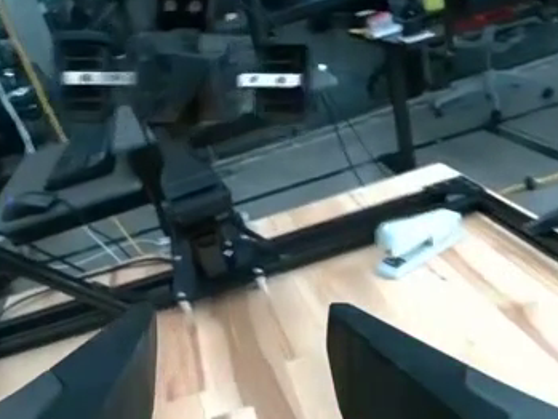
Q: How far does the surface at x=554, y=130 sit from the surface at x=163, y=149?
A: 120 in
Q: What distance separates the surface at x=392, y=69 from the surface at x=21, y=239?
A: 90 in
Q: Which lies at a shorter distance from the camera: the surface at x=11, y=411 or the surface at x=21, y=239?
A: the surface at x=11, y=411
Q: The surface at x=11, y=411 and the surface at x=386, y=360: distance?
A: 2 in
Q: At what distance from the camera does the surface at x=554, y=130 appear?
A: 125 in
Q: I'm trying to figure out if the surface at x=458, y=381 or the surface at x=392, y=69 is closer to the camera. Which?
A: the surface at x=458, y=381
